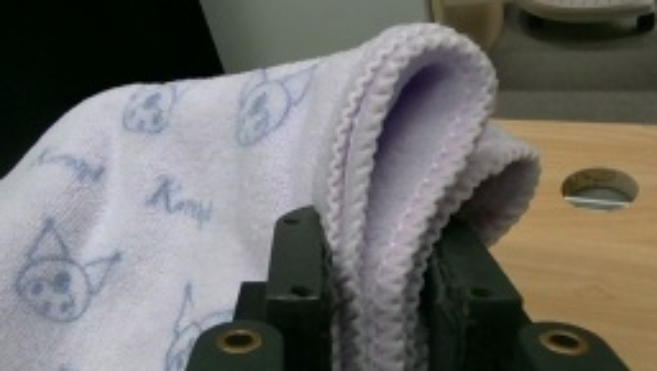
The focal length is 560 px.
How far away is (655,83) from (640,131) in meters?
1.226

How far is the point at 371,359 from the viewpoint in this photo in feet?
0.289

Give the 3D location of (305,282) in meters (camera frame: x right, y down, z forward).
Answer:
(-0.003, 0.014, 0.078)

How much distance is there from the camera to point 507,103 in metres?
1.574

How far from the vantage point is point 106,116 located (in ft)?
0.574

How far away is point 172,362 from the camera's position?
11.9 cm

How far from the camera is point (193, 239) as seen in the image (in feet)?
0.479

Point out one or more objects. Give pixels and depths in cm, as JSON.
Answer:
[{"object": "towel", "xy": [162, 228], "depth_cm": 15.2}]

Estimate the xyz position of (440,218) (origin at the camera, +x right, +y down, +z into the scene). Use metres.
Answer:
(0.019, 0.006, 0.094)

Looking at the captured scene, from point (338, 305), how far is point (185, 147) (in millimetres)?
91

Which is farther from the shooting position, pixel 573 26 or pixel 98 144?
pixel 573 26

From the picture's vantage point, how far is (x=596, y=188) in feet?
1.307

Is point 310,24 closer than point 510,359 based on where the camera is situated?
No

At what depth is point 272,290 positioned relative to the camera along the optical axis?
0.248 feet

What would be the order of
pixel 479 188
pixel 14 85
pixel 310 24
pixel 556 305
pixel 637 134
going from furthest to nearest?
pixel 310 24, pixel 14 85, pixel 637 134, pixel 556 305, pixel 479 188

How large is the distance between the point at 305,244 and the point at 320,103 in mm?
40

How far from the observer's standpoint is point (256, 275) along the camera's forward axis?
0.126 metres

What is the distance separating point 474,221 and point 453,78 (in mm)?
37
